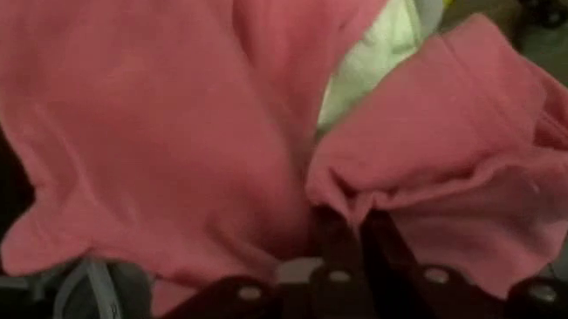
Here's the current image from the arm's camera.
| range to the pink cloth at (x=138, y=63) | 162 millimeters |
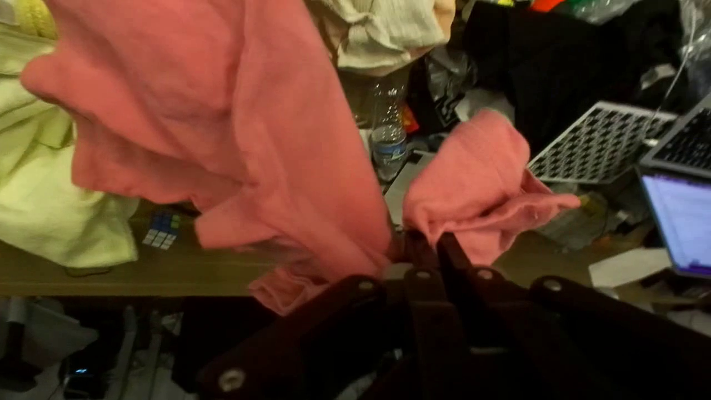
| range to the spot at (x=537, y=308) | 102 millimeters |
